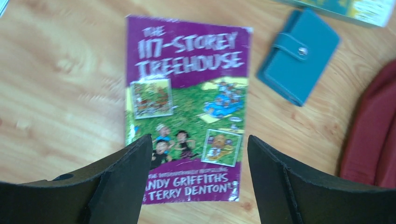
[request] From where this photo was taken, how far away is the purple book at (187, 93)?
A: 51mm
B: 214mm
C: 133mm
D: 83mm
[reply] B: 214mm
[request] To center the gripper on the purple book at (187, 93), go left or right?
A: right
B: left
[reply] B: left
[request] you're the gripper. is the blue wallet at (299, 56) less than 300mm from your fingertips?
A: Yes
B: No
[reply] A: Yes
